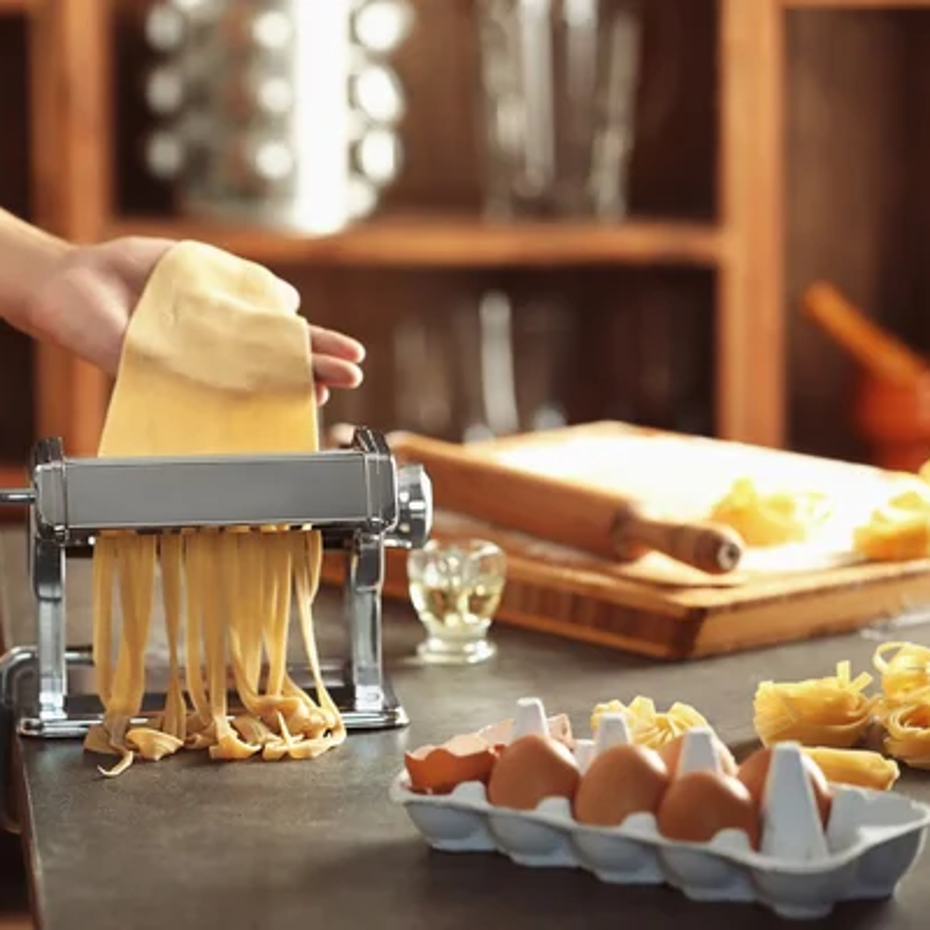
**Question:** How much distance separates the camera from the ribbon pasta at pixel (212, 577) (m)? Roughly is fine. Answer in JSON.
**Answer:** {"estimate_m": 1.9}

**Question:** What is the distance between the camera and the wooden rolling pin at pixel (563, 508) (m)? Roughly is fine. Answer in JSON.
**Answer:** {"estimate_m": 2.3}

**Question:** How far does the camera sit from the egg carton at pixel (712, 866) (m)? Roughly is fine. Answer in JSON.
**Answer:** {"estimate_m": 1.6}

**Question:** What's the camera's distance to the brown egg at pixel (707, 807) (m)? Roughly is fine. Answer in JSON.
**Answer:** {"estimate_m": 1.7}

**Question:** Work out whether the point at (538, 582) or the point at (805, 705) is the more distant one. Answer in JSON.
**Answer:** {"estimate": "point at (538, 582)"}

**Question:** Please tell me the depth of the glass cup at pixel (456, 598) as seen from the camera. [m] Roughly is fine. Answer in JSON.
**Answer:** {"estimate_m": 2.1}

